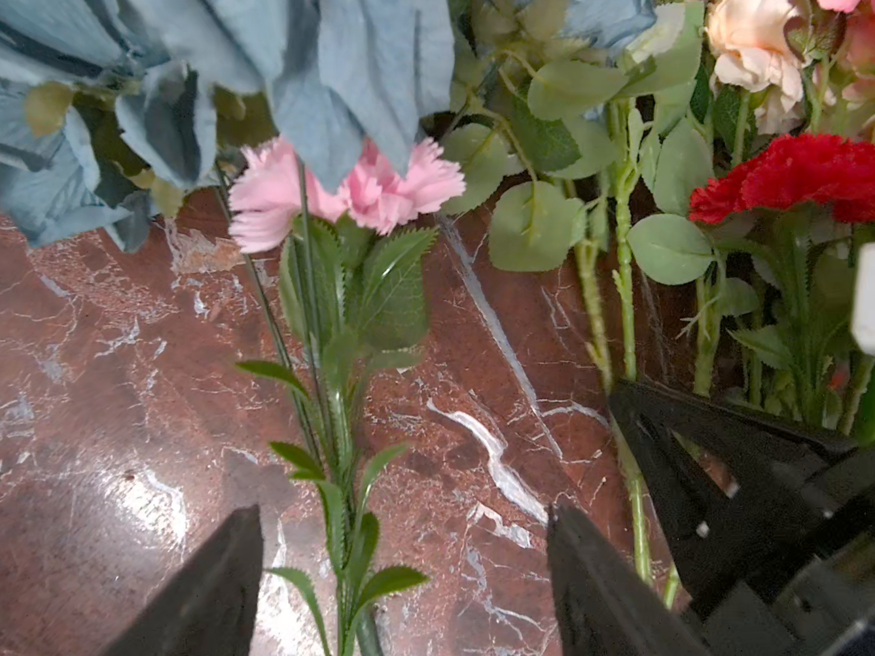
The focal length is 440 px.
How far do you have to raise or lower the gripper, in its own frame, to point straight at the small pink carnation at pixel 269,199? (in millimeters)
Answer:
up 50 millimeters
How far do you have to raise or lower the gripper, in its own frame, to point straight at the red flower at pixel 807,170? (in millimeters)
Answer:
up 46 millimeters
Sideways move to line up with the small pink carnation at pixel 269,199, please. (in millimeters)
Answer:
left 40 millimeters
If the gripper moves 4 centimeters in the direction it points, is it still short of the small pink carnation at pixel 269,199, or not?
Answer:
yes
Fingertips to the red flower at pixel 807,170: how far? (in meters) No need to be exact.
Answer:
about 0.20 meters
